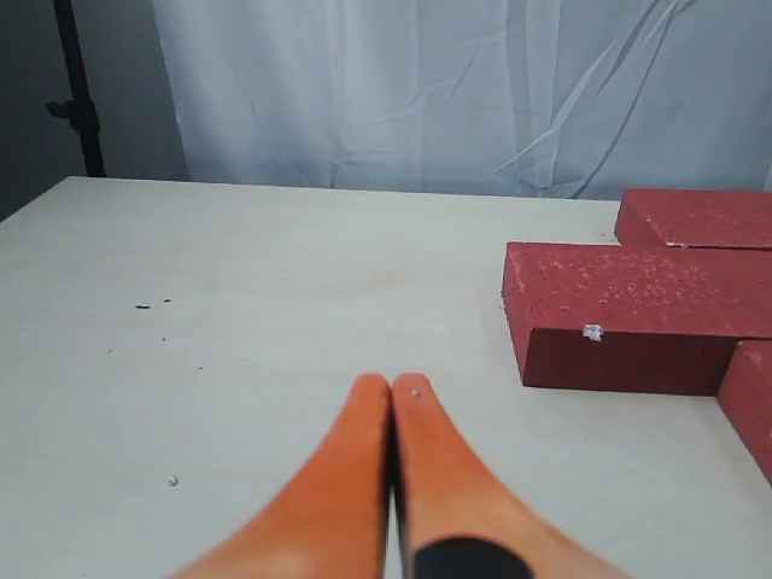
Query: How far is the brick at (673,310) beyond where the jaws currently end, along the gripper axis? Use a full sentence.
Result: Measured along the approach axis, the fingertips are short of the brick at (673,310) by 26.2 cm.
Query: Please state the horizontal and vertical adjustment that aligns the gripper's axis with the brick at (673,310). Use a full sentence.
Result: The alignment correction needed for the brick at (673,310) in the gripper's own frame is 19.1 cm to the right and 9.9 cm down.
